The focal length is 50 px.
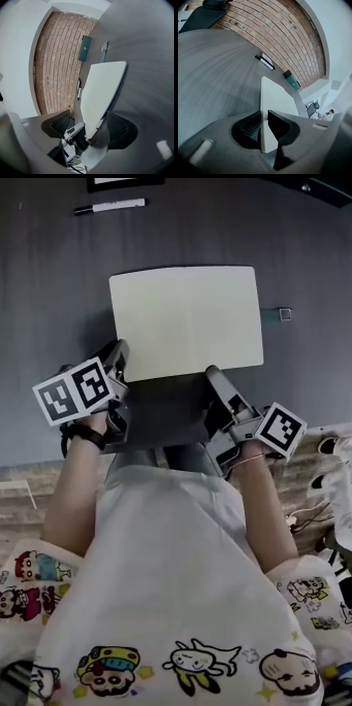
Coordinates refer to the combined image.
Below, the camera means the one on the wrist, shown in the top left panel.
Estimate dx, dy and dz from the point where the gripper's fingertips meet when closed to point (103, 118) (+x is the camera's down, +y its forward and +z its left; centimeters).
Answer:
(3.4, 1.4, -4.9)

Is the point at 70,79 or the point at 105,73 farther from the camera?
the point at 70,79

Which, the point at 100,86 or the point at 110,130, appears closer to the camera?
the point at 110,130

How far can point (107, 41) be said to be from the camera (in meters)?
0.134

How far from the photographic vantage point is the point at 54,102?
2.565 ft

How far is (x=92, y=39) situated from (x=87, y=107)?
529 millimetres

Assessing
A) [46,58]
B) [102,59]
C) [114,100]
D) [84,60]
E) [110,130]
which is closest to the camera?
[110,130]

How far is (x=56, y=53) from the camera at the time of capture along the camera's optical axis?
0.531 metres

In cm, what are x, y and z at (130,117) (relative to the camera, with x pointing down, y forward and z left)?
(4.9, 6.1, -7.0)

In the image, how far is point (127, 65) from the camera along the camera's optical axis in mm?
77

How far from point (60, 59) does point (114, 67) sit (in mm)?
692

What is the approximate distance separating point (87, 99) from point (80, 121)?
0.229m

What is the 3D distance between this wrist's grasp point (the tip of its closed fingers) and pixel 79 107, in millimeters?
364

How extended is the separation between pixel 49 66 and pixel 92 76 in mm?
671

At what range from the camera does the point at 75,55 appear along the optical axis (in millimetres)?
598

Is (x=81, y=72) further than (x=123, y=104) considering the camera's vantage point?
Yes

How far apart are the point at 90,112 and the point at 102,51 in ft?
0.790

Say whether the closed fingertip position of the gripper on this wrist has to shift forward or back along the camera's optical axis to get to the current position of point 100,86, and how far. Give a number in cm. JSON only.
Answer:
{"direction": "forward", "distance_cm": 4.6}

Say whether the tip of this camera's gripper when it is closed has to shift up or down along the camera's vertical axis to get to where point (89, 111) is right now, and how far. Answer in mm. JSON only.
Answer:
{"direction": "down", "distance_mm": 51}

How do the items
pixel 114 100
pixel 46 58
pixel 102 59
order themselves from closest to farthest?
1. pixel 114 100
2. pixel 102 59
3. pixel 46 58

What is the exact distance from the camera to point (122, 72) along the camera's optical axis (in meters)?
0.086

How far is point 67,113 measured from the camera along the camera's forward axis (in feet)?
0.242

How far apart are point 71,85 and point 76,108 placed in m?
0.342

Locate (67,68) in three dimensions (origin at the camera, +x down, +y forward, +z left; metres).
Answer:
(-0.251, 0.635, 0.265)

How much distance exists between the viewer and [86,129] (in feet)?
0.640

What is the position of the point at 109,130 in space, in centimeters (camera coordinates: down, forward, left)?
(7.7, 6.9, -4.0)

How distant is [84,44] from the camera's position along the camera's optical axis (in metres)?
0.381
